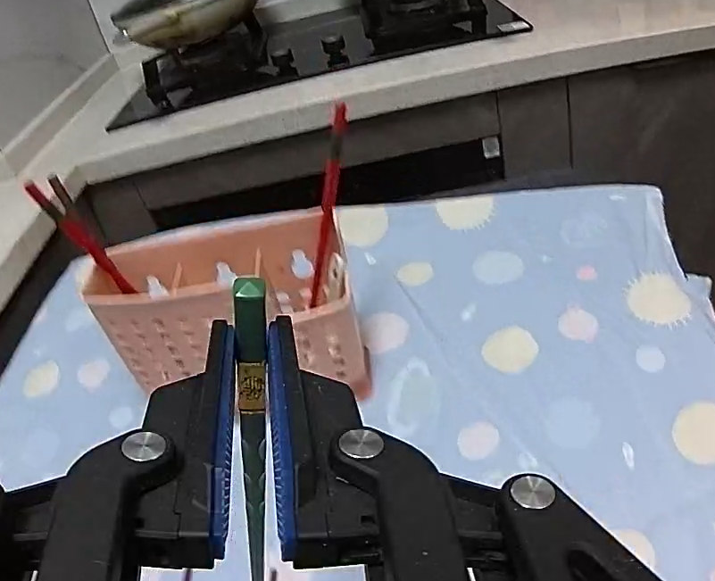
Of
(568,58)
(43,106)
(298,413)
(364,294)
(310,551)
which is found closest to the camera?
(310,551)

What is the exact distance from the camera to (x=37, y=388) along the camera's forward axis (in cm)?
48.9

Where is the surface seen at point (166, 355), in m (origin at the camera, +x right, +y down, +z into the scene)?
(-0.138, 0.051, 0.390)

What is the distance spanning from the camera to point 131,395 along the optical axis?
47.6 centimetres

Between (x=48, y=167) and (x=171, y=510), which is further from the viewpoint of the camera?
(x=48, y=167)

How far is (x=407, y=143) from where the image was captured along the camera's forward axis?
2.709ft

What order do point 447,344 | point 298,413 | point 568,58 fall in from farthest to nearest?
point 568,58, point 447,344, point 298,413

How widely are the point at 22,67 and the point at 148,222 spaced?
0.418m

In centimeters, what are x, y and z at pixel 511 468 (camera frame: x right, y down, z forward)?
(11.0, 12.5, 36.2)

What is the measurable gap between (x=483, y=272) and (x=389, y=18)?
2.128 feet

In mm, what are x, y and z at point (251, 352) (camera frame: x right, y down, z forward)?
(-22, 13, 115)

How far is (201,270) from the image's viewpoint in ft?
1.354

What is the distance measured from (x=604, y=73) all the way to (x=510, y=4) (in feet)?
0.969

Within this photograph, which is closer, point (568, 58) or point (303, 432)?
point (303, 432)

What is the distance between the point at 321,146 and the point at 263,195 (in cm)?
13.0

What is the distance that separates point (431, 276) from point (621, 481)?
0.269m

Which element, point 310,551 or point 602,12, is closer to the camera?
point 310,551

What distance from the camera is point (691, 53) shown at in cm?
73.5

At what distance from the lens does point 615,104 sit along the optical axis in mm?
794

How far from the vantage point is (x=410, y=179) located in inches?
34.39

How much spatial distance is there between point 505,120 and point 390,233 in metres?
0.361

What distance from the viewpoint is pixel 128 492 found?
0.217 ft

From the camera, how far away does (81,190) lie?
816mm
